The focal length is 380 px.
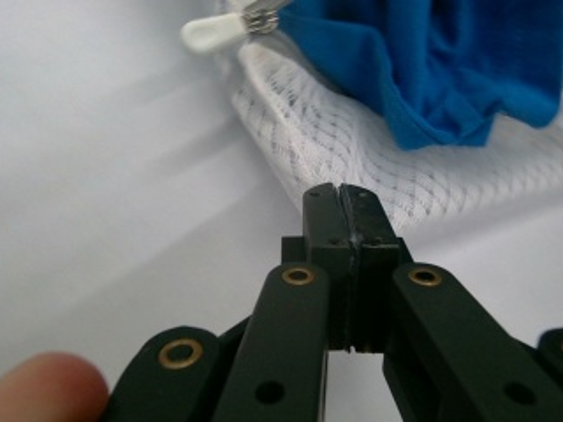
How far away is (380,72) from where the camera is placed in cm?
13.9

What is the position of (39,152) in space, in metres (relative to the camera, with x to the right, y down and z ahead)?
(-0.079, -0.019, 0.129)

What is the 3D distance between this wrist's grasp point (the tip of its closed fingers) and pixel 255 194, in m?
0.035

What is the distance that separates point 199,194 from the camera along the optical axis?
13.2 centimetres

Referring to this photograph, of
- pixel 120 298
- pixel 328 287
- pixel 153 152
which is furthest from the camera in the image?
pixel 153 152

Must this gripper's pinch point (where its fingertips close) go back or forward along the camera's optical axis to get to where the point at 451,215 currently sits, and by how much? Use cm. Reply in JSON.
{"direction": "forward", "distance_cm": 2.8}

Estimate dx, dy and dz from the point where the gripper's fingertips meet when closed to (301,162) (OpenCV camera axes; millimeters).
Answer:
(-9, -17, 7)

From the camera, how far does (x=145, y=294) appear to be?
0.114 m

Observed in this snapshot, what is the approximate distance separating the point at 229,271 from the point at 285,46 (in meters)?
0.090

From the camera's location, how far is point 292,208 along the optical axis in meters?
0.131

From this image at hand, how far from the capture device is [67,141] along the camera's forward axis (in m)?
0.132

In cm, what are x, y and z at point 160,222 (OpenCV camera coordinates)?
(-3.9, 0.4, 12.5)

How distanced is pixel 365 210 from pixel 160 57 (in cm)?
11.1

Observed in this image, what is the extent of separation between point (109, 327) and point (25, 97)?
8.8cm

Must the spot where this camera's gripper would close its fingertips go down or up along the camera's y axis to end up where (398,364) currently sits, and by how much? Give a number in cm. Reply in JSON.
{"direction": "down", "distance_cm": 2.7}

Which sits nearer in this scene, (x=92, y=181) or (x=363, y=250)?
(x=363, y=250)

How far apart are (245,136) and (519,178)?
0.115 metres

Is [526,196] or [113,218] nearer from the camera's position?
[113,218]

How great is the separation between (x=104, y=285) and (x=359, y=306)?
7.6 cm

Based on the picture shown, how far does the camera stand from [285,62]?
0.473 feet

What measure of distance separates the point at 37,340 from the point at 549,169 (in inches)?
7.83

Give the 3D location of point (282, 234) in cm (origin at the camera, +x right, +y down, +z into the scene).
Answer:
(0.0, 0.8, 13.0)

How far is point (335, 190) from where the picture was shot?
10.2 cm

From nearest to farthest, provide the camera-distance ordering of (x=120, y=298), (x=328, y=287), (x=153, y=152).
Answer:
1. (x=328, y=287)
2. (x=120, y=298)
3. (x=153, y=152)

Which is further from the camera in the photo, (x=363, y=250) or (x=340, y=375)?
(x=340, y=375)

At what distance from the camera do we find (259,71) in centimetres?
13.5

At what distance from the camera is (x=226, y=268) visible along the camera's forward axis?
122mm
